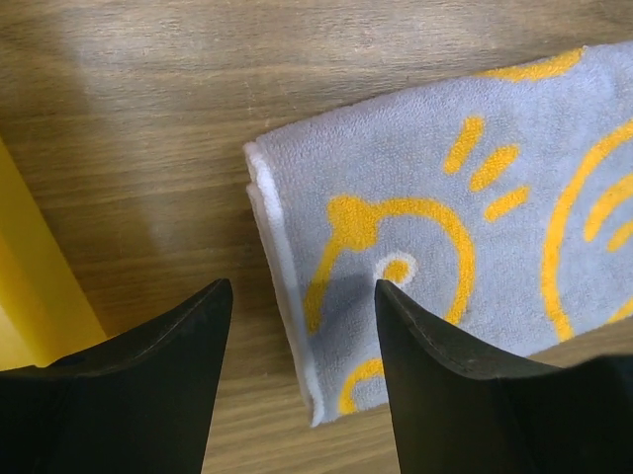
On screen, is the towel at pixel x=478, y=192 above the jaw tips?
Yes
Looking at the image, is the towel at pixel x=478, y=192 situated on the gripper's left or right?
Right
